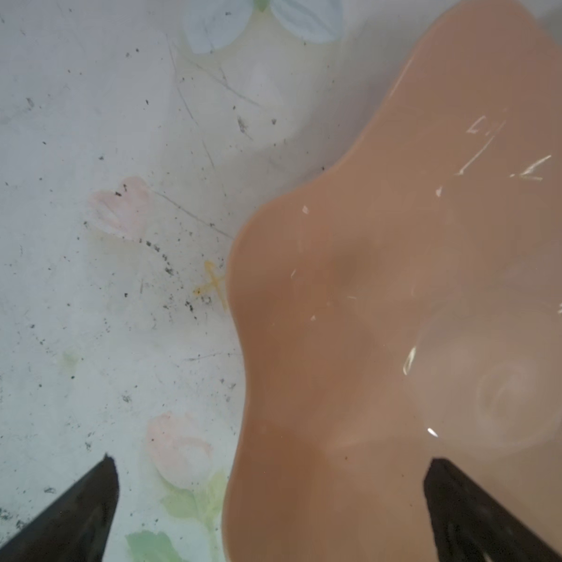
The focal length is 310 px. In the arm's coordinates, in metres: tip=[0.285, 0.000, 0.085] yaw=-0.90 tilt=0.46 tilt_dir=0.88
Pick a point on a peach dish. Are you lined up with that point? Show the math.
Peach dish: at (465, 244)
Going straight down, the gripper lands at: (288, 395)
Gap right in the image ~ 0.083 m
Gap up in the image ~ 0.073 m
Image right, in the arm's axes = (cos(yaw), sin(yaw)) = (cos(-0.90), sin(-0.90)) = (0.622, -0.783)
Image up, in the arm's axes = (-sin(yaw), cos(yaw)) = (0.783, 0.622)
Move = gap right * image right + gap up * image up = 0.083 * (0.622, -0.783) + 0.073 * (0.783, 0.622) = (0.109, -0.020) m
Goal = tip + move = (0.285, 0.000) + (0.109, -0.020) = (0.394, -0.020) m
Length of the move = sqrt(0.109**2 + (-0.020)**2) = 0.111 m
Lined up (within 0.02 m)? 0.111 >= 0.02, so no
